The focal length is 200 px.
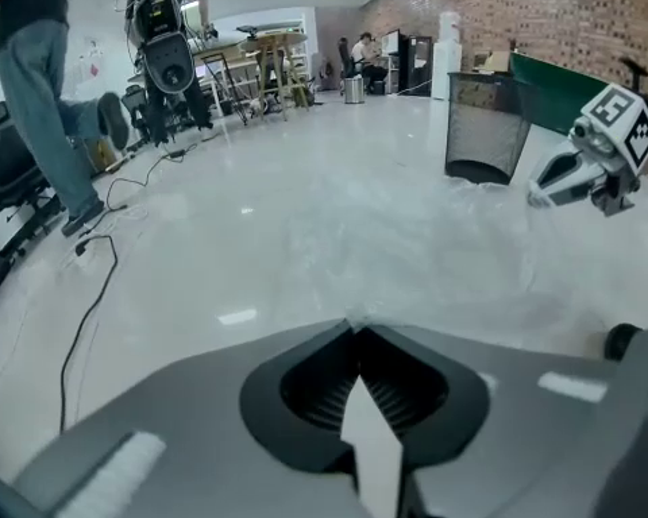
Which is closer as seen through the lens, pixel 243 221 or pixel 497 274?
pixel 497 274

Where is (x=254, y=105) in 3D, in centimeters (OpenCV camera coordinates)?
(-93.9, -183.5, 207.8)

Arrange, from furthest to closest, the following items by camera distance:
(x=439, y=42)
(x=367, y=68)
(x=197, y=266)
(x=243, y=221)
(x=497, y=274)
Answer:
(x=367, y=68)
(x=439, y=42)
(x=243, y=221)
(x=197, y=266)
(x=497, y=274)

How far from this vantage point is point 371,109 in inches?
57.82

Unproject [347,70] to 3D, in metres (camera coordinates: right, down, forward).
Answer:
(0.298, -3.441, 2.780)

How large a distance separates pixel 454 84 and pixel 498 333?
0.489 m

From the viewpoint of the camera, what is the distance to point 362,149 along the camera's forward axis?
27.37 inches

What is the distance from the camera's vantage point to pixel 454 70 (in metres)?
1.683

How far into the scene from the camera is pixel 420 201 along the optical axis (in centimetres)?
40.1

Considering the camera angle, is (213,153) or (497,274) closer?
(497,274)

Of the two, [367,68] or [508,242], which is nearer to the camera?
[508,242]

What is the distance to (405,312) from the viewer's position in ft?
0.818

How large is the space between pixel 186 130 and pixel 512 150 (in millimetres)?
4221

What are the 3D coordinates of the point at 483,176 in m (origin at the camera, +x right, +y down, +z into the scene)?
(0.391, -0.196, 0.377)

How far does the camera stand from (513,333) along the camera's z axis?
186mm

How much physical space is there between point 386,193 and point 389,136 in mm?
539

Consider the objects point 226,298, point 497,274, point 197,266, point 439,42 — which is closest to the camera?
point 497,274

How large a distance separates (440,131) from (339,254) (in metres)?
0.970

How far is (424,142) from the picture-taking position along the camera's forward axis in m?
0.685

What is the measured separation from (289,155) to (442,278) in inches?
28.75

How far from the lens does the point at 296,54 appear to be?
3232 mm

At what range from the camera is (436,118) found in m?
1.059

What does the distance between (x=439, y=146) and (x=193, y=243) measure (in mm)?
872
